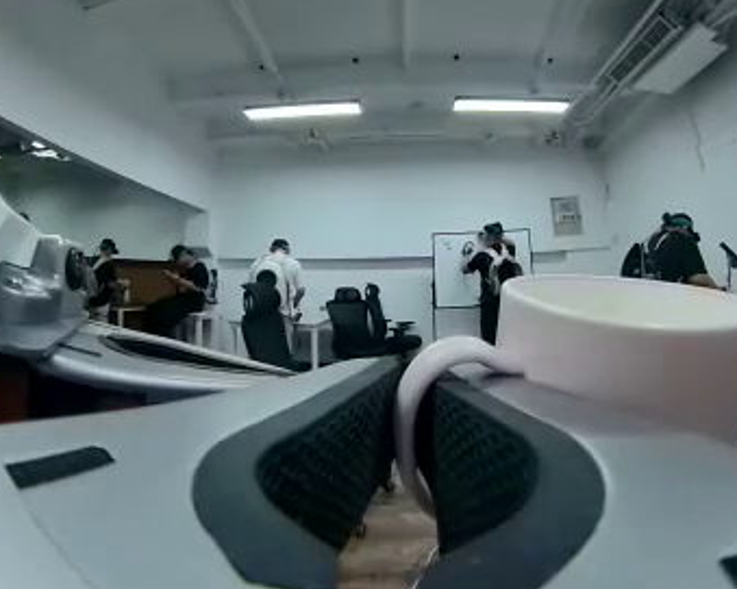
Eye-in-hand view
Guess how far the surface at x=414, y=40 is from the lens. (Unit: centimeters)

260.1 cm

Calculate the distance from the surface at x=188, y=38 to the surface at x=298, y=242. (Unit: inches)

112.5 in

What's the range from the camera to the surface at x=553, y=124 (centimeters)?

347.9 cm

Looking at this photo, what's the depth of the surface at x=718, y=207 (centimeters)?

202.3 cm

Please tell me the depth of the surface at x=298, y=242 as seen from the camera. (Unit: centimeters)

456.9 cm

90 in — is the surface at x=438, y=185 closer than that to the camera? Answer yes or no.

no

